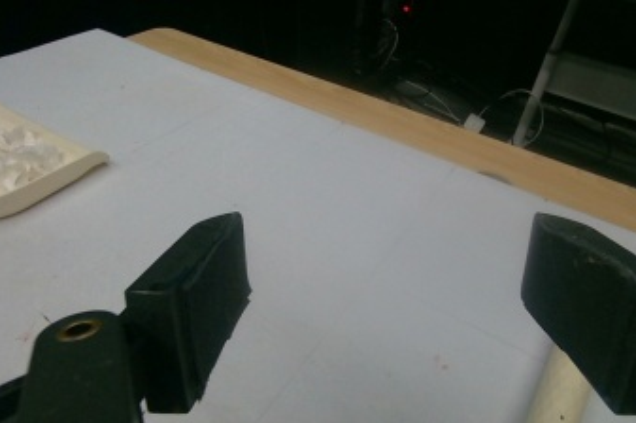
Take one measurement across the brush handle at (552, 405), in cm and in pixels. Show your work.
Physical span ≈ 2.5 cm
Edge pixels: (534, 399), (582, 415)
Span in pixels = sqrt((582 - 534)^2 + (415 - 399)^2) = 51 px
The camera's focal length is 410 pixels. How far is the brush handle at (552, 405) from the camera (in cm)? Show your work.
Distance = focal length * physical span / span in pixels = 410 * 2.5 / 51 = 20.1 cm
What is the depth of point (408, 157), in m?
0.370
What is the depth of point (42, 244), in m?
0.274
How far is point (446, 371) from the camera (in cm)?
22.5
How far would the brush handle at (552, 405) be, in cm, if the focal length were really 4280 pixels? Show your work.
Distance = focal length * physical span / span in pixels = 4280 * 2.5 / 51 = 209.8 cm
